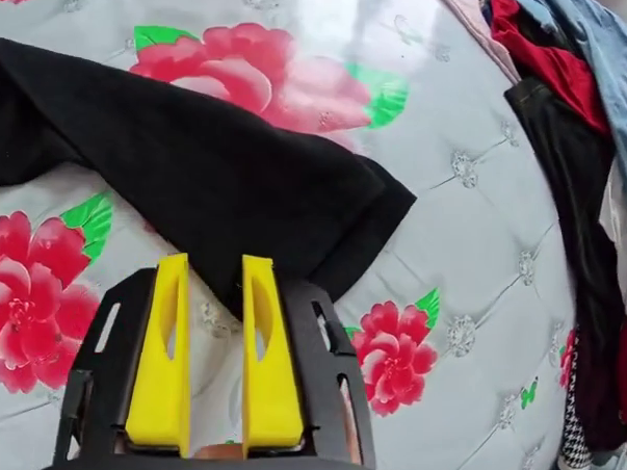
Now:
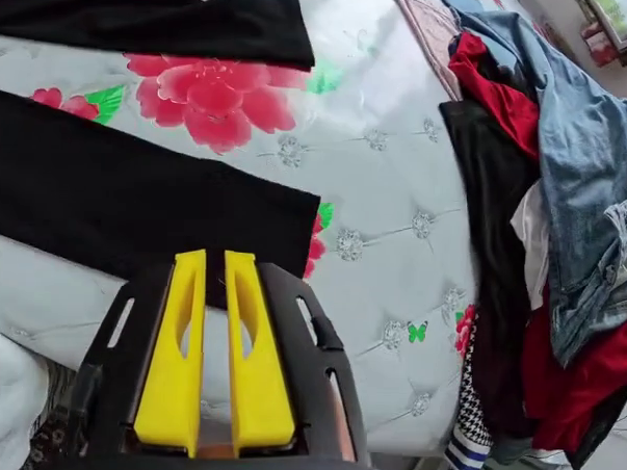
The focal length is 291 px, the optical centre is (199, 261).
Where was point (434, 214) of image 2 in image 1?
[534, 247]
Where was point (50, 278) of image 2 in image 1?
out of view
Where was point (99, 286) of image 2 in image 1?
out of view
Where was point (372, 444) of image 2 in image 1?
out of view
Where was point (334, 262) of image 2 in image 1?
[447, 364]
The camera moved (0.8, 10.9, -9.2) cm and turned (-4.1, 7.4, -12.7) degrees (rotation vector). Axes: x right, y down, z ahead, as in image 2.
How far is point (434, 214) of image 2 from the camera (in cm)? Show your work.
Match in image 1: (534, 247)
Lens distortion: too large to triangulate
Estimated depth ≈ 32.1 cm
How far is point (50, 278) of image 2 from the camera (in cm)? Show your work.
Match in image 1: out of view, so can't triangulate
Estimated depth ≈ 26.9 cm
